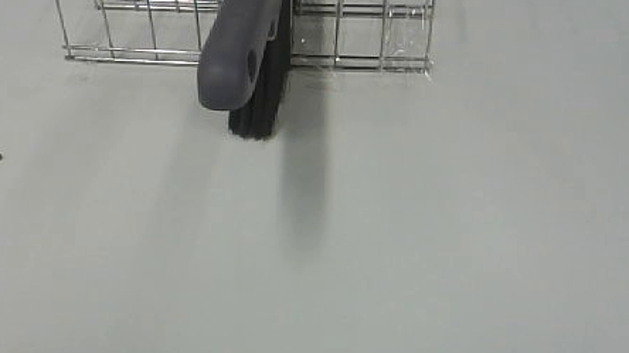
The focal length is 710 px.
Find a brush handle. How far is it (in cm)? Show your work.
Pixel: (248, 12)
Opposite edges: (215, 22), (265, 42)
Size in the image = sqrt((265 - 215)^2 + (42 - 22)^2) = 54 px
Physical size: about 2.7 cm
Depth = focal length * physical size / size in the image = 710 * 2.7 / 54 = 35.5 cm
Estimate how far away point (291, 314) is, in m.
0.419
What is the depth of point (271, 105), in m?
0.523
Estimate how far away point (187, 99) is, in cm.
55.2
